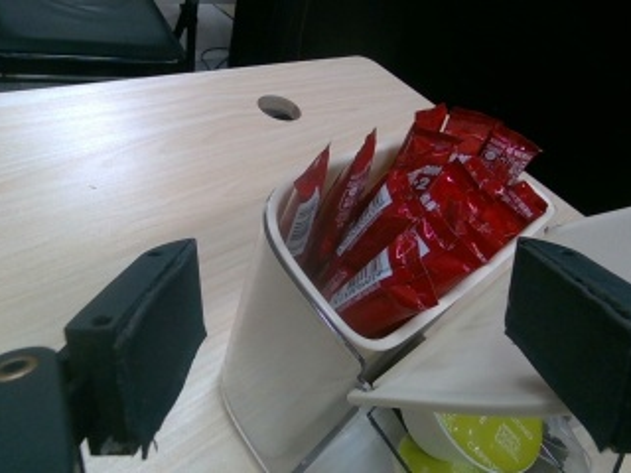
Question: Looking at this photo, would you say the surface at (x=377, y=225) is nearer to the camera than the surface at (x=328, y=91)?
Answer: Yes

Question: Estimate depth: the surface at (x=71, y=276). Report lengths in m.
Answer: 0.260 meters

Question: Estimate how far from the lens the surface at (x=401, y=38) is. Report lengths in m.
Answer: 1.120 meters

Question: Depth to the surface at (x=34, y=103), please. Report lengths in m.
Answer: 0.351 meters

